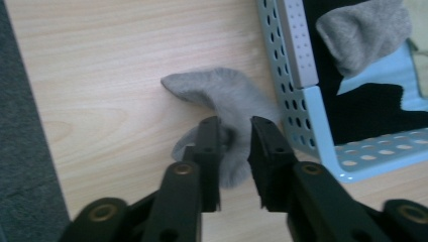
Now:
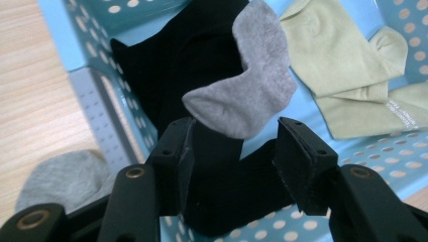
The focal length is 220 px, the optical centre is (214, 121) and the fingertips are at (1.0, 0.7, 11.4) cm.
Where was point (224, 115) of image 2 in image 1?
[355, 38]
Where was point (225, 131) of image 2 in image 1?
[346, 57]
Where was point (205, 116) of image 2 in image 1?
[337, 37]
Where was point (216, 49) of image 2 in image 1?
out of view
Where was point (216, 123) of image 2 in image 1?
[343, 46]
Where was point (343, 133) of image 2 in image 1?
out of view
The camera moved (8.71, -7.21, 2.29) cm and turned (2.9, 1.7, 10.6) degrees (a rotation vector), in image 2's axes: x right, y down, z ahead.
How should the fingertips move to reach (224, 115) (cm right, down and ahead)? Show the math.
In image 1: (355, 38)
Lens distortion: small
Corrected for the turn = (355, 38) rotated by (-2.9, -1.7, -10.6) degrees = (327, 29)
Disparity in x = 327 - 224 = 103 px
Pixels from centre = 327 - 214 = 113 px
Depth = (focal length · move right - pixels from centre · move ahead) / disparity = (220 · 8.71 - 113 · 2.29) / 103 = (1916.2 - 258.77) / 103 = 1657.43 / 103 = 16.1 cm
Right of the camera = (x - centre x) · depth / focal length = (224 - 214) · 16.1 / 220 = 0.7 cm
Down from the camera = (y - centre y) · depth / focal length = (115 - 121) · 16.1 / 220 = -0.4 cm
From the fingertips = (right, down, depth) - fingertips = (0.7, -0.4, 16.1) - (1.0, 0.7, 11.4) = (-0.3, -1.1, 4.7) cm
Between the fingers? no
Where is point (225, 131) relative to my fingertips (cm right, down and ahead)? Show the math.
In image 1: (346, 57)
Lens distortion: small
Corrected for the turn = (346, 57) rotated by (-2.9, -1.7, -10.6) degrees = (323, 48)
Disparity in x = 323 - 225 = 98 px
Pixels from centre = 323 - 214 = 109 px
Depth = (focal length · move right - pixels from centre · move ahead) / disparity = (220 · 8.71 - 109 · 2.29) / 98 = (1916.2 - 249.61) / 98 = 1666.59 / 98 = 17.0 cm
Right of the camera = (x - centre x) · depth / focal length = (225 - 214) · 17.0 / 220 = 0.8 cm
Down from the camera = (y - centre y) · depth / focal length = (131 - 121) · 17.0 / 220 = 0.8 cm
From the fingertips = (right, down, depth) - fingertips = (0.8, 0.8, 17.0) - (1.0, 0.7, 11.4) = (-0.2, 0.1, 5.6) cm
Between the fingers? no
